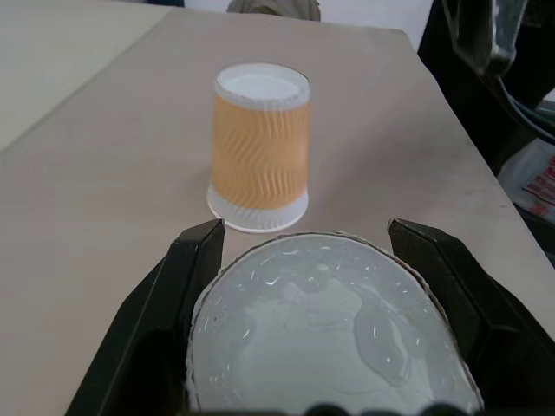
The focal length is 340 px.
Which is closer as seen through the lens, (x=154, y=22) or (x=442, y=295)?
(x=442, y=295)

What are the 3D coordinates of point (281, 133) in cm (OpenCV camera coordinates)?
(0.2, -3.9, 17.9)

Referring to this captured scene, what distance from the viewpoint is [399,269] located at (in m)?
0.074

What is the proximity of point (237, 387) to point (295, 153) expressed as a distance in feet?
0.483

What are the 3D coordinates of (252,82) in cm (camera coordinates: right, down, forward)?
(-1.3, -6.6, 18.1)

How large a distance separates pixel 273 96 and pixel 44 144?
0.203 metres

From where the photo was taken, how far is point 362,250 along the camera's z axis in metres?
0.079

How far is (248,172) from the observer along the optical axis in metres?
0.189

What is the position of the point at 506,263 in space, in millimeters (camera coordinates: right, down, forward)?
(142, 35, 210)

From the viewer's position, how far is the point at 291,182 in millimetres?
203

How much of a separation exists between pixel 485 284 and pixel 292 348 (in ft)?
0.131

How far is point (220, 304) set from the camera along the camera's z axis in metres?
0.070

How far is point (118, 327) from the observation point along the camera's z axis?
6.1cm

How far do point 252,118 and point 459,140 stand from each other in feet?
0.786

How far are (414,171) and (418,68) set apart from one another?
0.259m

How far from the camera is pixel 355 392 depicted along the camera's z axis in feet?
0.200

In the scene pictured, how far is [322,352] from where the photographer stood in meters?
0.066

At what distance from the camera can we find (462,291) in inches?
2.62

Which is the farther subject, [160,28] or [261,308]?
[160,28]

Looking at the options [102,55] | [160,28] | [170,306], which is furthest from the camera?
[160,28]

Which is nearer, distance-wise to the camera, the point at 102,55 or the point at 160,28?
the point at 102,55

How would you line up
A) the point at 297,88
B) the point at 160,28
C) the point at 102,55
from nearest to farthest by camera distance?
the point at 297,88, the point at 102,55, the point at 160,28

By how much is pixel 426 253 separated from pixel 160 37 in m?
0.507
